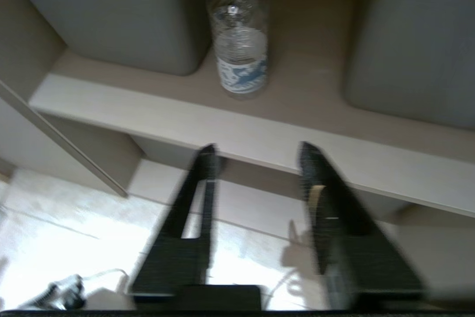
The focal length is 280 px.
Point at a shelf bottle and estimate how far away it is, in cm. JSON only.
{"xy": [239, 49], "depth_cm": 34.6}
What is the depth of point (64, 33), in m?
0.43
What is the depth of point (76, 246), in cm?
79.2
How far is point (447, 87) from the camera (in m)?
0.32
